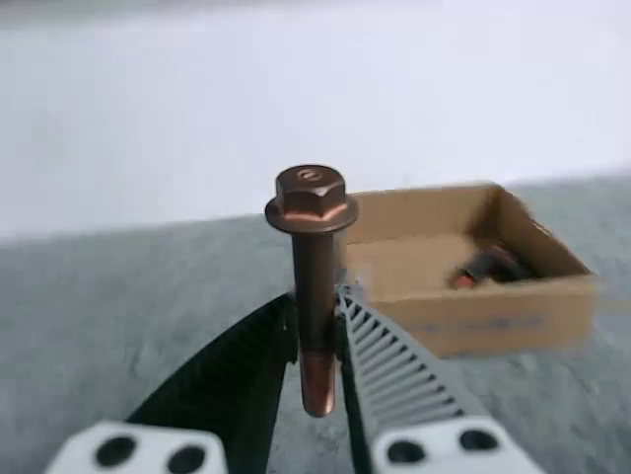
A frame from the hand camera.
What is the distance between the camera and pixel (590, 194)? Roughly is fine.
Somewhere near 0.51 m.

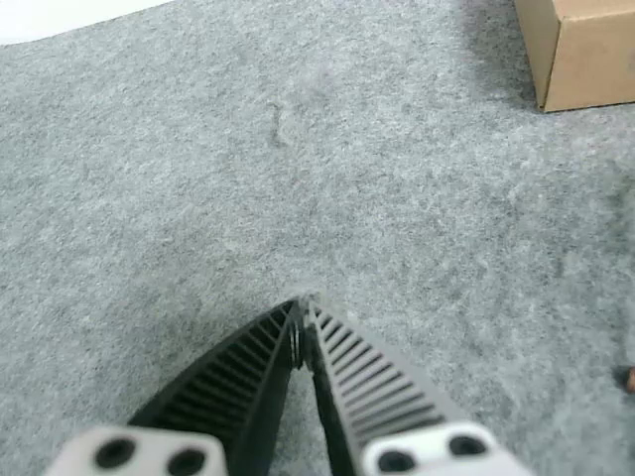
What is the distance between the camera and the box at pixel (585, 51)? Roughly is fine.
Somewhere near 0.20 m.

